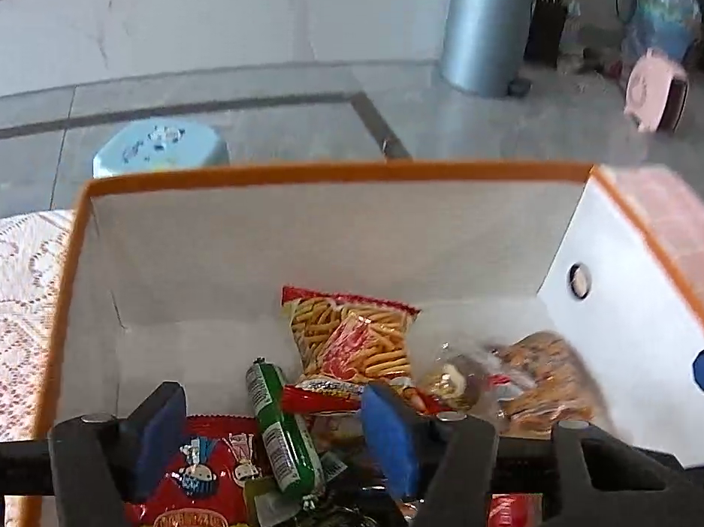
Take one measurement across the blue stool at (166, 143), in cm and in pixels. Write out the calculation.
Real span: about 22.7 cm
Endpoints: (97, 151), (221, 138)
Span in the image = sqrt((221 - 97)^2 + (151 - 138)^2) = 125 px
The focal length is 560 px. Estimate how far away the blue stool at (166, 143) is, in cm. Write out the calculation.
Distance = focal length * real span / span in the image = 560 * 22.7 / 125 = 101.7 cm
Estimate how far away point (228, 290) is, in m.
0.33
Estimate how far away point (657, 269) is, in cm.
24.8
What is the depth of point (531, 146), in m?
1.32
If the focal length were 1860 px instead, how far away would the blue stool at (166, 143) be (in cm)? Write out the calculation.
Distance = focal length * real span / span in the image = 1860 * 22.7 / 125 = 337.8 cm
